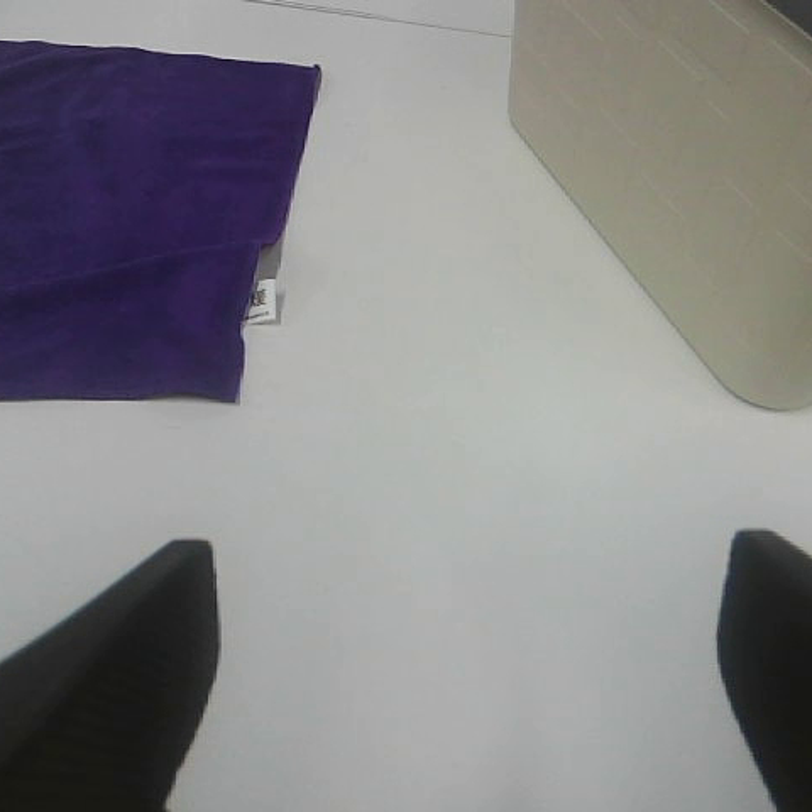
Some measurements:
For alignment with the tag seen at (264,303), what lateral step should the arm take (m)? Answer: left by 0.104
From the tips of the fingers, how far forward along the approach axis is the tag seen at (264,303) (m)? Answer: 0.356
